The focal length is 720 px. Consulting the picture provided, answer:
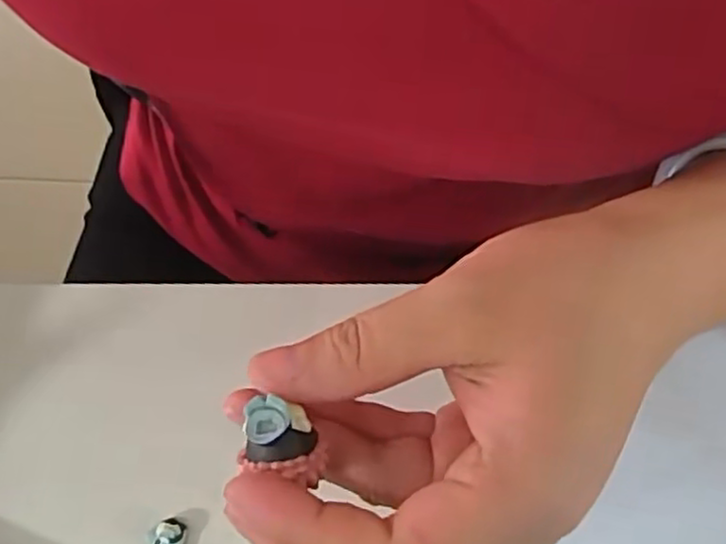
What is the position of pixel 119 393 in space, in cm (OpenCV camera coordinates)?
(-8.4, 4.4, 24.9)

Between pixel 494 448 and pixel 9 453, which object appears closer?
pixel 494 448

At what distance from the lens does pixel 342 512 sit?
0.143 meters

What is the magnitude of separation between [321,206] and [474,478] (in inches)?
6.73

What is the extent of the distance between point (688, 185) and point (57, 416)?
21.1 centimetres

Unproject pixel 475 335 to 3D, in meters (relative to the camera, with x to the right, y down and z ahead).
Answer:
(0.024, 0.014, 0.152)

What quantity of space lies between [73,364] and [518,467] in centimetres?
17.4

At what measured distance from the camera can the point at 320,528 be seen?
142 mm

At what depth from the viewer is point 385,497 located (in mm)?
171

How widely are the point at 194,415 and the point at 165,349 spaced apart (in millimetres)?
26

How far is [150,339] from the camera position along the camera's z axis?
25.5 centimetres

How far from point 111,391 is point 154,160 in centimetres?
18.2

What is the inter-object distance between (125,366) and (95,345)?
0.044 feet

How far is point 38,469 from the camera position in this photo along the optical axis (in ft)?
0.782

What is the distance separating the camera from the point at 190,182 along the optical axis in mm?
369

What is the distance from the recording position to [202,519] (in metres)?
0.229

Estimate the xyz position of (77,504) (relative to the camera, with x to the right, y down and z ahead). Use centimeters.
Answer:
(-9.4, 7.8, 23.3)

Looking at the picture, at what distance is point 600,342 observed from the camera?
15.3 cm

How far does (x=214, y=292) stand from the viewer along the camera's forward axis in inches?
10.18
